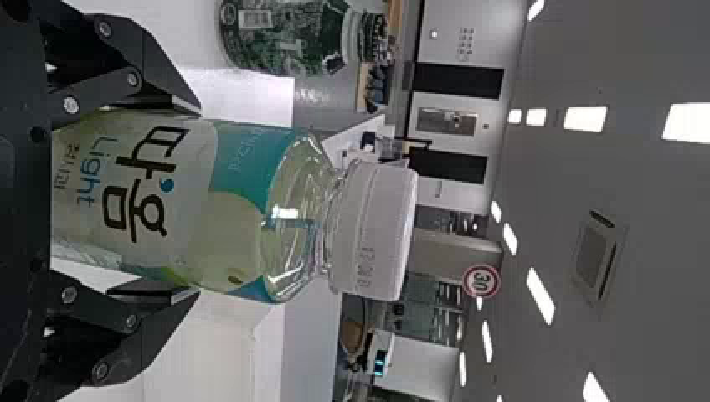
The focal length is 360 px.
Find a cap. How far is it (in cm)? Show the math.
Location: (374, 230)
Endpoints: (362, 295), (379, 162)
Size in the image = sqrt((379 - 362)**2 + (295 - 162)**2) = 134 px
Actual size ~ 3.9 cm
Distance from the camera = focal length * actual size / size in the image = 360 * 3.9 / 134 = 10.5 cm
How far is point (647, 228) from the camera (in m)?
2.935
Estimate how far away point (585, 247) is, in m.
3.907
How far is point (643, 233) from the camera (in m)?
2.958
